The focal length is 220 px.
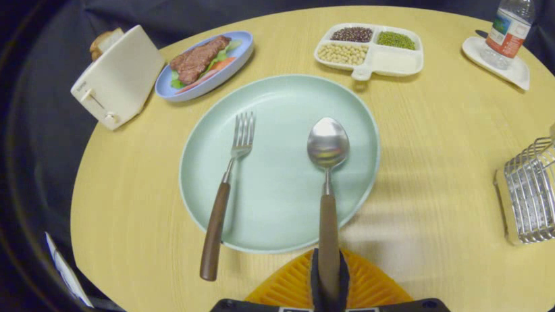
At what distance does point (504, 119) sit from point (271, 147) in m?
0.30

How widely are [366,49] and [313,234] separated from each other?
0.939 feet

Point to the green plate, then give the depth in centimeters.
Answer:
(279, 161), 21.7 centimeters

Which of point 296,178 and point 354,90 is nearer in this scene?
point 296,178

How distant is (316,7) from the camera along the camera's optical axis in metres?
0.53

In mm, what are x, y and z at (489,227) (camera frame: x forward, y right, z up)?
(114, 184, -79)

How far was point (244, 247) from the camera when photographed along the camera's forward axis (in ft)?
0.53

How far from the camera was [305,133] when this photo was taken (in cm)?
22.5

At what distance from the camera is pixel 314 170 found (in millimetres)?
200

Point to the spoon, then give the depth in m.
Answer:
(329, 178), 0.174 m

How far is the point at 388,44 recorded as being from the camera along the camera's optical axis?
0.27 metres

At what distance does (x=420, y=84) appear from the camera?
225 mm

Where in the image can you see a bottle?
[510, 24]

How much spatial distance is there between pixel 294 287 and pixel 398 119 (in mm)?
210

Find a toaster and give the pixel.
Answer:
(118,77)

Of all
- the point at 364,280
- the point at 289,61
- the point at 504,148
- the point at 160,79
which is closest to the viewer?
the point at 364,280

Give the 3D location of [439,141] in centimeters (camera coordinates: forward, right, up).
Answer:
(17.8, 16.4, 1.8)

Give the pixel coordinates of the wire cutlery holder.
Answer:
(553, 182)

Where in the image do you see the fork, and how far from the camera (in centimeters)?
(225, 195), 18.8 centimeters

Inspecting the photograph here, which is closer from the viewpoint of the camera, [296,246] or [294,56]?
[296,246]

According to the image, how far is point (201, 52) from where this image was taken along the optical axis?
1.176 feet

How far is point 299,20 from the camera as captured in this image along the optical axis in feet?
1.39

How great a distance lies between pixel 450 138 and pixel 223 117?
0.871ft
